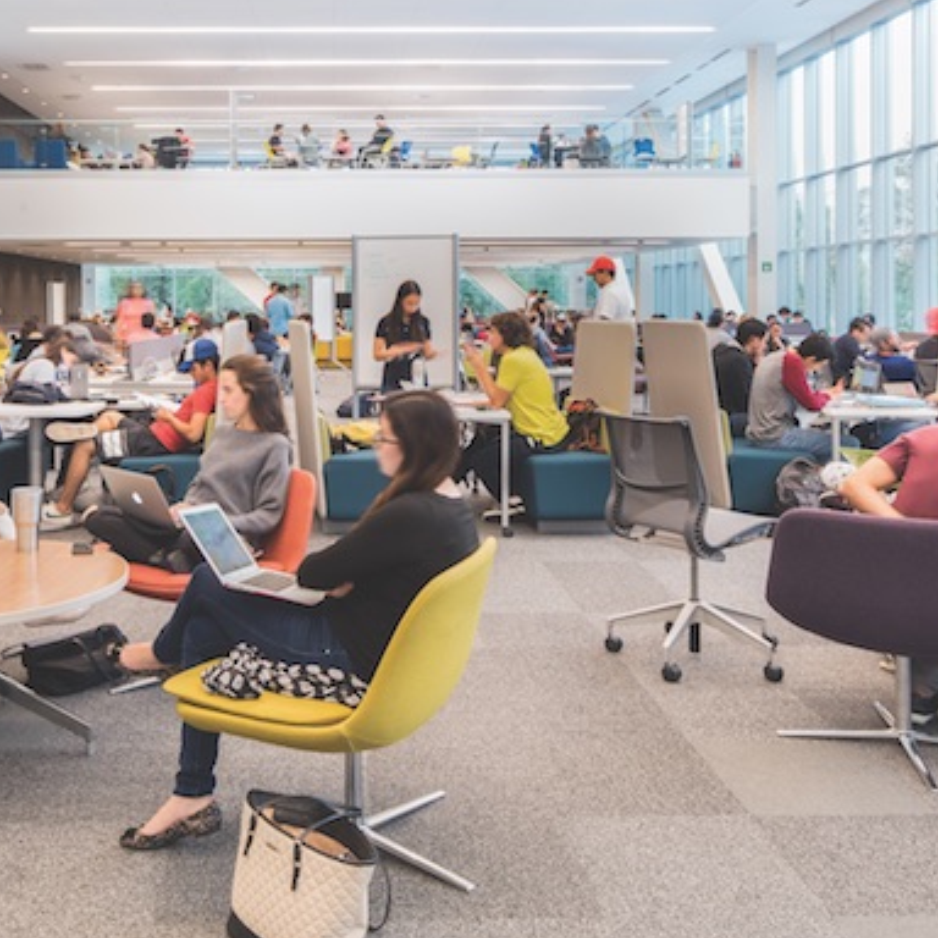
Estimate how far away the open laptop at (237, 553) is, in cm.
336.1
